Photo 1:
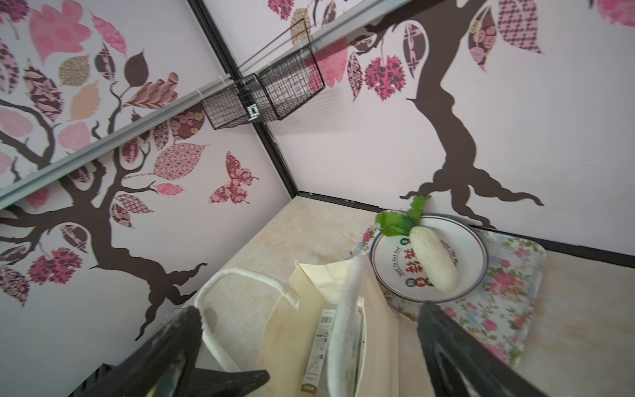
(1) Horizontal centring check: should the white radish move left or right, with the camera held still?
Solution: left
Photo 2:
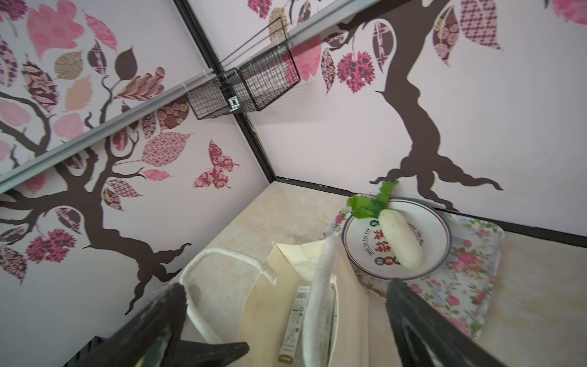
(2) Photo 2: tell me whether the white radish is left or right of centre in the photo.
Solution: right
